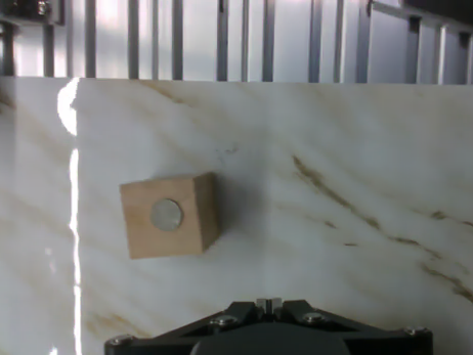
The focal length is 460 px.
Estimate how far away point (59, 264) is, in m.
0.43
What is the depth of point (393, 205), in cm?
39.3
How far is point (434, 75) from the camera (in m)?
0.38
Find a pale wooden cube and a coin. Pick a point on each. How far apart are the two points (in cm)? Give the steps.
Pale wooden cube: pixel (198, 221), depth: about 35.2 cm
Coin: pixel (166, 214), depth: about 35.3 cm
Gap across the image: about 2.5 cm
Depth gap = 35.3 - 35.2 = 0.1 cm
Distance = sqrt(gap across the image^2 + depth gap^2) = sqrt(2.5^2 + 0.1^2) = 2.5 cm
